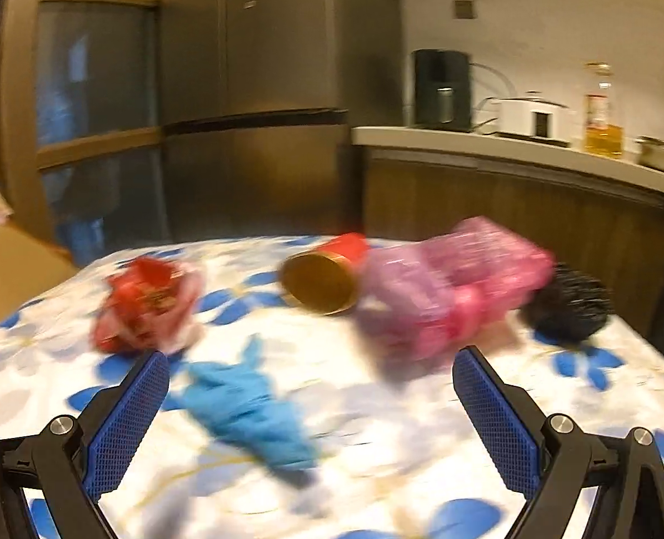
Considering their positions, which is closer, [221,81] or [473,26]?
[221,81]

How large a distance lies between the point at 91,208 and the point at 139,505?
46.69 inches

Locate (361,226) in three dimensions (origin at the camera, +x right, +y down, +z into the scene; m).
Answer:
(0.089, -0.128, 1.023)

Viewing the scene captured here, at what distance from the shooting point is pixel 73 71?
753 mm

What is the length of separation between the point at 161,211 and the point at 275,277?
1.106 m

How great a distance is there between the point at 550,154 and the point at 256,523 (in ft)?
2.952

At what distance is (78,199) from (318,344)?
3.620 feet

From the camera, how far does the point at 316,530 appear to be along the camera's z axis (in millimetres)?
126

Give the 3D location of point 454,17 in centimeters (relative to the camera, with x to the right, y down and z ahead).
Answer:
(52.2, -102.1, 106.4)

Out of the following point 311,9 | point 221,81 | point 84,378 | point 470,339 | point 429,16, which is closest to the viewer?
point 84,378

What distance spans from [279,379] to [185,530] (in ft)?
0.412

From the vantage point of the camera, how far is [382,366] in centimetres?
24.1

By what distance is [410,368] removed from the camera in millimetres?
238

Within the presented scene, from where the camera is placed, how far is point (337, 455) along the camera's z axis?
0.171 metres

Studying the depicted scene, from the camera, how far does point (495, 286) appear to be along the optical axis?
0.787 feet

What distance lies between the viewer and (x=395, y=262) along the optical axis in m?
0.232

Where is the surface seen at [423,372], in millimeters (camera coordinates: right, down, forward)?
(66, 74, 234)

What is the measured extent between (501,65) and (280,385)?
141.5cm

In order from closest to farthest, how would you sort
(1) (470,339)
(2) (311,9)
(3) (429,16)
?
(1) (470,339)
(2) (311,9)
(3) (429,16)

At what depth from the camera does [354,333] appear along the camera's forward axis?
0.913 feet

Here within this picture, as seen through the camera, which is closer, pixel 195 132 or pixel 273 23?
pixel 273 23

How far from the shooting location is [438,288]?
22.8cm

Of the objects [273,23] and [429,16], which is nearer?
[273,23]
